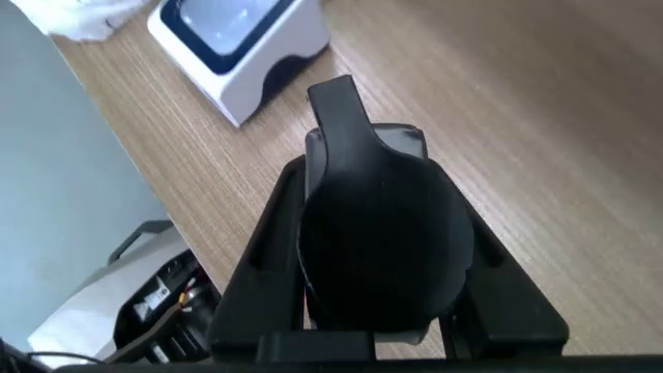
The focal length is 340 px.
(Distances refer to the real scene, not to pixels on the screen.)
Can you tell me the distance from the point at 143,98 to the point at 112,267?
2.277 feet

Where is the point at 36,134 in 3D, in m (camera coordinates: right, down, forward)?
(-1.069, -0.174, 1.212)

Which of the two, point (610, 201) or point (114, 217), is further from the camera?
point (114, 217)

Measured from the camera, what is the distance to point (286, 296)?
0.08 m

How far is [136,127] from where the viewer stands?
0.29 meters

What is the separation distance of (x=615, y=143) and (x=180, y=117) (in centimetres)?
34.1

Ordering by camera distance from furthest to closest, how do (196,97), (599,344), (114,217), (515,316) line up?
(114,217)
(196,97)
(599,344)
(515,316)

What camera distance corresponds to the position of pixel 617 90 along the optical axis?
251 mm

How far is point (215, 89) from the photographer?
0.23 meters

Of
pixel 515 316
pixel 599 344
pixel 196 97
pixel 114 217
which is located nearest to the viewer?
pixel 515 316

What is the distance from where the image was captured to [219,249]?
261 mm

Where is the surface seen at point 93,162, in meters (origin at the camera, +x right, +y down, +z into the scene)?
(-0.826, -0.070, 1.164)

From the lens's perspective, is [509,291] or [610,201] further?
[610,201]

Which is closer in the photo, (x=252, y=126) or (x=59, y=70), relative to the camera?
(x=252, y=126)

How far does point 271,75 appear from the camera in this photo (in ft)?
0.83

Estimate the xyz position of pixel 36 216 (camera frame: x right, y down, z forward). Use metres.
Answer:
(-1.009, 0.116, 1.143)

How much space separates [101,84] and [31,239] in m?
1.18

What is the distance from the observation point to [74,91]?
1.24 metres

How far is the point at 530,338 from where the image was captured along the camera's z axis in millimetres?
68

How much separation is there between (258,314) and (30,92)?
5.464 feet

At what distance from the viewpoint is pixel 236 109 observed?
0.25 m

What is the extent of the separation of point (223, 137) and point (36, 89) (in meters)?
1.44

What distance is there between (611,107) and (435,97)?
0.13 metres
